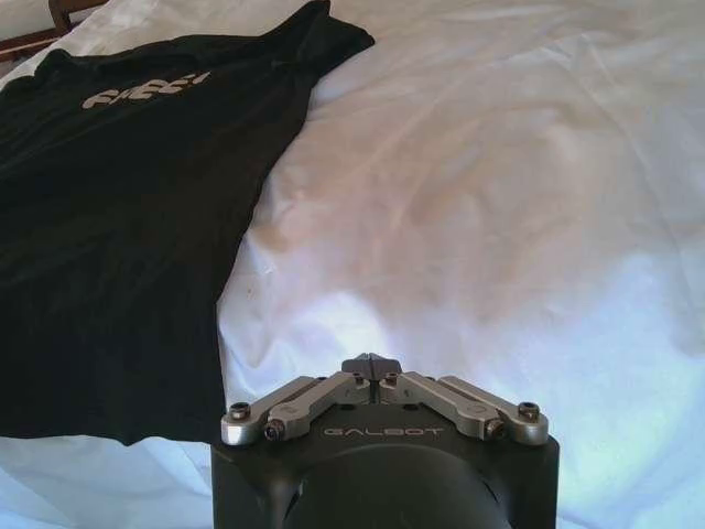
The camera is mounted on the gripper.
> Estimate the extra distance from the camera to point column 470, row 198 compared with point column 556, row 344. Use cm. Just the number.
6.6
> Between point column 109, row 85 and point column 268, row 133, which is nearer the lens?
point column 268, row 133
> Determine whether point column 196, row 170 is positioned at a distance of less than 16 centimeters from the camera.
no
> What's the z-distance of point column 611, row 334 from the camera? Use cm. Just the number.
22.6
> is the camera less than 27 centimeters away from point column 145, row 203
no
> How far do you reckon point column 196, row 170 is from point column 470, row 198? Use cm. Just the number.
24.8
> How far is point column 611, row 334 from point column 145, row 203? Use cm. Just the number.
36.1
